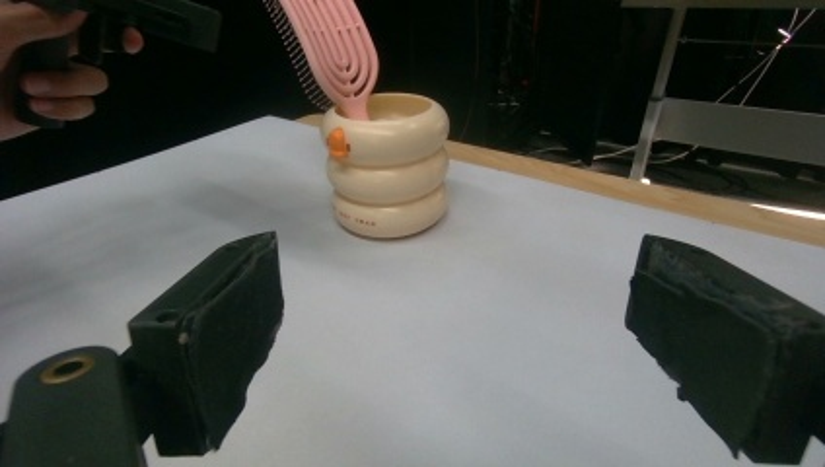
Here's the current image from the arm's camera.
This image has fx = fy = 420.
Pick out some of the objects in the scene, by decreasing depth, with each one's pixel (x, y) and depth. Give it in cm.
1. grey metal shelf: [767, 133], 134.0 cm
2. pink hair brush: [331, 49], 32.2 cm
3. cream ribbed cup: [386, 172], 31.6 cm

